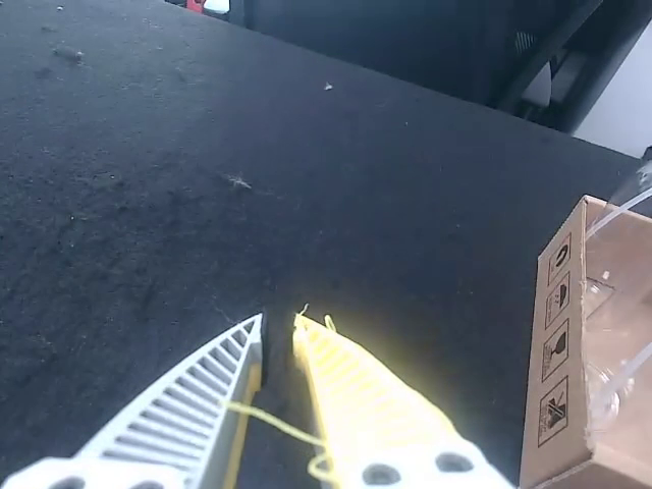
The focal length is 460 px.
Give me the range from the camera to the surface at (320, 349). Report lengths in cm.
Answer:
Its depth is about 11.7 centimeters.
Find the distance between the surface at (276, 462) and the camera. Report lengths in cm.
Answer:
Estimated at 18.4 centimeters.
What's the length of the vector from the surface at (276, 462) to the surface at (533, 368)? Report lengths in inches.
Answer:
~5.1 inches
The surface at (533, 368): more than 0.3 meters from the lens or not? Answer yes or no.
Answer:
No.
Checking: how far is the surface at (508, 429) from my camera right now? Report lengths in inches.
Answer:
Close to 8.2 inches.
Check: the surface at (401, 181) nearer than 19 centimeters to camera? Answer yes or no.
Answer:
No.
